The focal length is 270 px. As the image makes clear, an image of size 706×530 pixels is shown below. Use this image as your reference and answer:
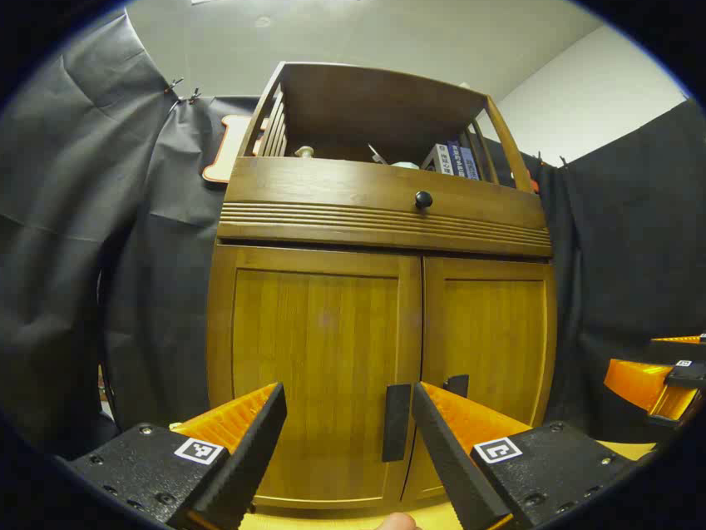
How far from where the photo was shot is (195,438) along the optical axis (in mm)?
69

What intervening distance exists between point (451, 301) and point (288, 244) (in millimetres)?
234

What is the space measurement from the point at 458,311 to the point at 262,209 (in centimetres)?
30.8

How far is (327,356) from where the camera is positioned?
305 mm

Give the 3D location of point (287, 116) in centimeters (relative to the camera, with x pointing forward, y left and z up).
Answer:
(64.7, 19.0, 49.4)

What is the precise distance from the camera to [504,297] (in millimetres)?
357

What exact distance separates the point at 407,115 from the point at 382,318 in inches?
25.69

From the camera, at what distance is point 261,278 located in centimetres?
31.0

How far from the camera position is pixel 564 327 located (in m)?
0.706

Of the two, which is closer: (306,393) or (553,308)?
(306,393)

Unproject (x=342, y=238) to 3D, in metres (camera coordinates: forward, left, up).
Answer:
(0.333, 0.014, 0.038)

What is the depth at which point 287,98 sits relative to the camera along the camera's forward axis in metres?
0.576

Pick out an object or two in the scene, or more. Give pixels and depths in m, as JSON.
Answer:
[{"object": "black knob", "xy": [423, 200], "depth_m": 0.344}]

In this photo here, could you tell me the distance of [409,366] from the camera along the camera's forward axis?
0.315m

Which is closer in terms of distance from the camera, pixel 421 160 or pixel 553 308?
pixel 553 308

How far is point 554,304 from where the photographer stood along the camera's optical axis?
0.366 metres

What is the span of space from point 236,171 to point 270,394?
0.345 metres

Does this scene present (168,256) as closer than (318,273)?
No
